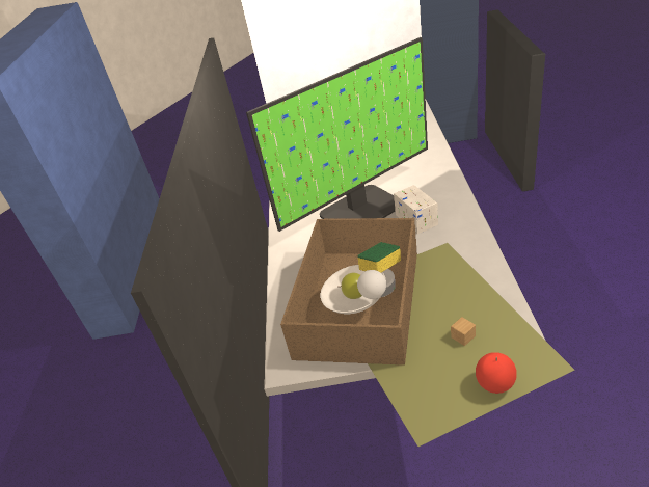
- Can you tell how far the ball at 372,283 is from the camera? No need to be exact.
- 1.2 meters
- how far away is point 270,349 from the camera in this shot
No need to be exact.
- 1.3 meters
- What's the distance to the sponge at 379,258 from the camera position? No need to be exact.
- 1.3 meters
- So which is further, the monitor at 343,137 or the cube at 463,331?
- The monitor
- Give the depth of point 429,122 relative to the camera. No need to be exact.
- 2.1 meters
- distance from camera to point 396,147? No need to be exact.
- 1.7 meters
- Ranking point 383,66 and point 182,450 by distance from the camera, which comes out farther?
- Point 182,450
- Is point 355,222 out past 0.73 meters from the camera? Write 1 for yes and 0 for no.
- 1
